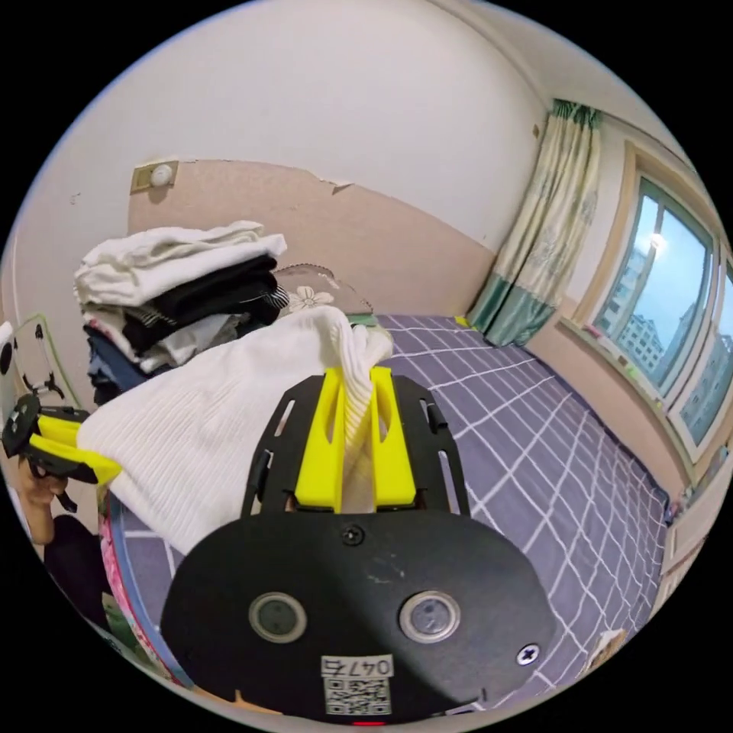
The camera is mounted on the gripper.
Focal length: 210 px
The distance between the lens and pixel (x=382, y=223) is 0.84 meters.
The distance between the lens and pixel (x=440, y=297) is 1.33 meters.
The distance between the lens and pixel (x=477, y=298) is 1.52 meters.
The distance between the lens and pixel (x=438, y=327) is 1.27 meters.
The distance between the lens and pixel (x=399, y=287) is 1.13 meters.
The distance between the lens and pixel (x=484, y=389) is 0.87 meters.
